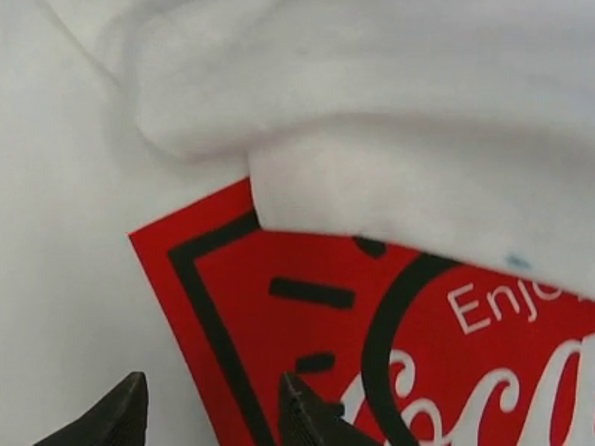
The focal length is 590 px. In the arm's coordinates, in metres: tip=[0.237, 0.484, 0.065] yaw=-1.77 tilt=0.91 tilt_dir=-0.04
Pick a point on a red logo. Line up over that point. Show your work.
Red logo: at (521, 384)
Where the gripper would land: (236, 372)
Offset right in the picture ≈ 0.085 m
Offset up in the picture ≈ -0.002 m
Picture right, in the arm's axes = (cos(yaw), sin(yaw)) = (cos(-1.77), sin(-1.77)) = (-0.198, -0.980)
Picture up, in the arm's axes = (-sin(yaw), cos(yaw)) = (0.980, -0.198)
Move = offset right × picture right + offset up × picture up = 0.085 × (-0.198, -0.980) + (-0.002) × (0.980, -0.198) = (-0.019, -0.083) m
Goal = tip + move = (0.237, 0.484) + (-0.019, -0.083) = (0.218, 0.401) m
Distance to move = √((-0.019)² + (-0.083)²) = 0.085 m
Lined up to begin with (within 0.02 m)? 0.085 ≥ 0.02, so no
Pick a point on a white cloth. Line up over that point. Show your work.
White cloth: at (469, 103)
Where the gripper would land: (236, 372)
Offset right in the picture ≈ 0.070 m
Offset up in the picture ≈ 0.082 m
Picture right, in the arm's axes = (cos(yaw), sin(yaw)) = (cos(-1.77), sin(-1.77)) = (-0.198, -0.980)
Picture up, in the arm's axes = (-sin(yaw), cos(yaw)) = (0.980, -0.198)
Move = offset right × picture right + offset up × picture up = 0.070 × (-0.198, -0.980) + 0.082 × (0.980, -0.198) = (0.067, -0.085) m
Goal = tip + move = (0.237, 0.484) + (0.067, -0.085) = (0.304, 0.399) m
Distance to move = √(0.067² + (-0.085)²) = 0.108 m
Lined up to begin with (within 0.02 m)? 0.108 ≥ 0.02, so no
